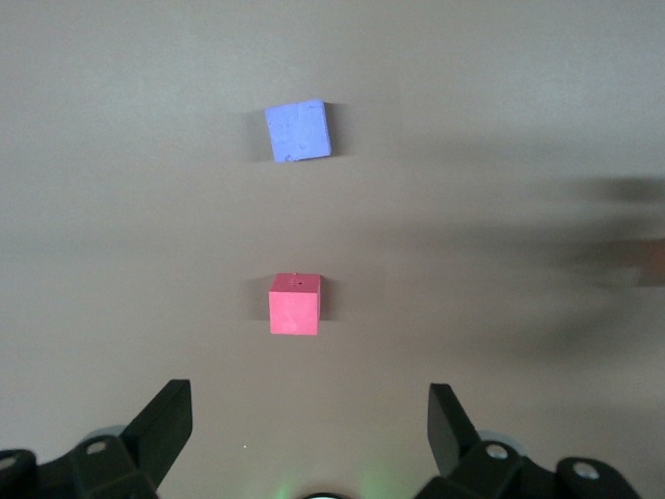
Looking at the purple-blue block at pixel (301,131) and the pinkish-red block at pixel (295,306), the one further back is the pinkish-red block.
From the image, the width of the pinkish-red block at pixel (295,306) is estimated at 6.5 cm.
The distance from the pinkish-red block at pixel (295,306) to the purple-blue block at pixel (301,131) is 20.9 cm.
